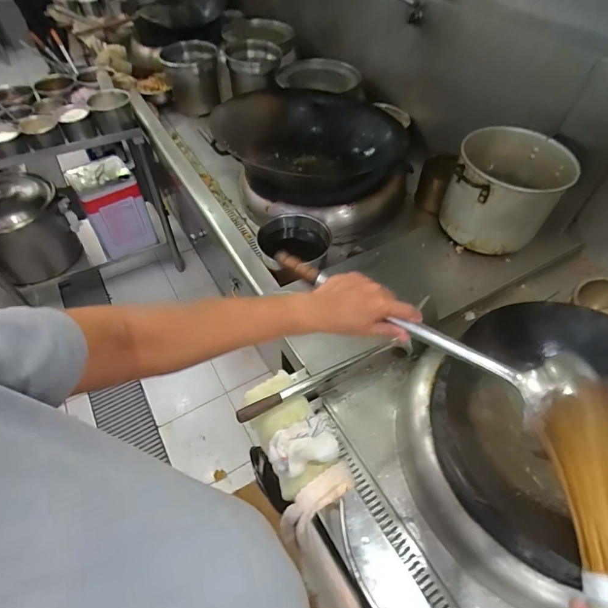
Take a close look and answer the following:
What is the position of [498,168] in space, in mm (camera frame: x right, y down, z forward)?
(526, -367, 1033)

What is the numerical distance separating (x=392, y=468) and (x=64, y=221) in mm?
1555

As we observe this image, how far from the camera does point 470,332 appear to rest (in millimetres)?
710

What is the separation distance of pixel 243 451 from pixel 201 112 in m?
1.327

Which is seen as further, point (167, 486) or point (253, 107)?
point (253, 107)

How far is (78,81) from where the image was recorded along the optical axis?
4.657 feet

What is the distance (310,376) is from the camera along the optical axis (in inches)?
30.46

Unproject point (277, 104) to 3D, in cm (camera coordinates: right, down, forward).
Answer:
(-8.6, -64.6, 122.3)

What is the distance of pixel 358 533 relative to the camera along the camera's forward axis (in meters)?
0.627

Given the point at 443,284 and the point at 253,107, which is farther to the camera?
the point at 253,107

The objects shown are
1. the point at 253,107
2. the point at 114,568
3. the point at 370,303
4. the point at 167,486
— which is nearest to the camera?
the point at 114,568

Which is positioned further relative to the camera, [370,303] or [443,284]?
[443,284]

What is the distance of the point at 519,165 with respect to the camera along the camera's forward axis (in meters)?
1.017

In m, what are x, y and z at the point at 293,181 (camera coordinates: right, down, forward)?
(-0.025, -0.310, 0.957)

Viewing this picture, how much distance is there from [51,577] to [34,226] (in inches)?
68.52

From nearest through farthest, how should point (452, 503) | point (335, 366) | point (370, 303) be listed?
point (370, 303) < point (452, 503) < point (335, 366)

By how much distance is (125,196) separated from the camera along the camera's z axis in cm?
157.0

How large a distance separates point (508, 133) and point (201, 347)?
965 mm

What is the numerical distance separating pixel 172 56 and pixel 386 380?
5.122 feet

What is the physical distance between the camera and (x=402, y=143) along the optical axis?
1.048 m

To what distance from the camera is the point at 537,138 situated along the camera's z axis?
97.7cm

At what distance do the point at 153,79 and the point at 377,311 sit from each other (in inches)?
60.49

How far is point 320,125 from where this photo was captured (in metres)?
1.211
